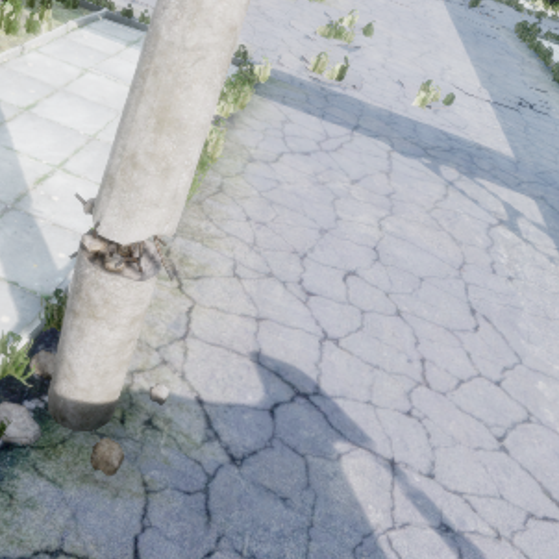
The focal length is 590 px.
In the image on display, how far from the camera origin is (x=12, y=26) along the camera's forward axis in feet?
29.0

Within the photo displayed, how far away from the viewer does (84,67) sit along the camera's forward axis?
8.85 meters

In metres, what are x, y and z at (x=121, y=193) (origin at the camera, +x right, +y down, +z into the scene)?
(-0.88, -0.48, 3.12)

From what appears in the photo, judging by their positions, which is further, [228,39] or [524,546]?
[524,546]

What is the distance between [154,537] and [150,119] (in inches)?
101

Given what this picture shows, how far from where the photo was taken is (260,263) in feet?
21.1

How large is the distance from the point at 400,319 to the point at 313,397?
69.8 inches

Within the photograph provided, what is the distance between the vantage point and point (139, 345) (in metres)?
4.90

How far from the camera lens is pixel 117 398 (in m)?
4.15

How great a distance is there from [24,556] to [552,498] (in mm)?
4137

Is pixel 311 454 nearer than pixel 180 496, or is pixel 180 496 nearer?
pixel 180 496

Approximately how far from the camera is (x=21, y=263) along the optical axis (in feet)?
16.6

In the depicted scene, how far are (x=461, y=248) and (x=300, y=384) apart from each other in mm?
4028

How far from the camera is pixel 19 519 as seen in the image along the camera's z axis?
349cm

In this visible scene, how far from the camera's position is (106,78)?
8808 mm

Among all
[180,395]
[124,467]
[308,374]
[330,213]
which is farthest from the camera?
[330,213]

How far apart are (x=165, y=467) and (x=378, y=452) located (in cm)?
178

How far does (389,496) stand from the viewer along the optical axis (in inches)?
187

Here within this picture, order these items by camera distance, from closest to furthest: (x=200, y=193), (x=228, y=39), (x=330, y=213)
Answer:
(x=228, y=39), (x=200, y=193), (x=330, y=213)

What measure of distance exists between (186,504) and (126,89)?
671 cm

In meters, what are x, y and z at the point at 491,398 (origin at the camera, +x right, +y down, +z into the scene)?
(1.91, 1.07, 6.13)

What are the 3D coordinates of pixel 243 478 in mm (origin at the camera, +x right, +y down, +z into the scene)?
(-295, 1380, 4355)

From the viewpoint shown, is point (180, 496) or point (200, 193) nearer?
point (180, 496)
